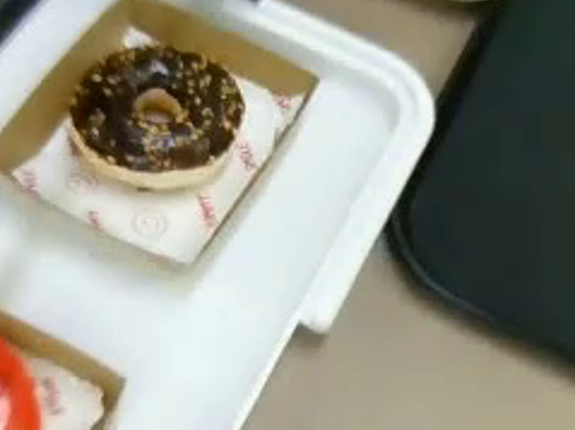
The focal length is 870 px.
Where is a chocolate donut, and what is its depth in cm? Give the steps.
Location: (157, 114)
Endpoints: (78, 90), (233, 142)
Apparent span = √((233 − 78)² + (142 − 90)²) = 163 px
Real span ≈ 8.9 cm
Depth = focal length × real span / apparent span = 870 × 8.9 / 163 = 47.5 cm
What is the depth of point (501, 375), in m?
0.46
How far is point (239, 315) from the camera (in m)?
0.44
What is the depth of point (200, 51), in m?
0.49
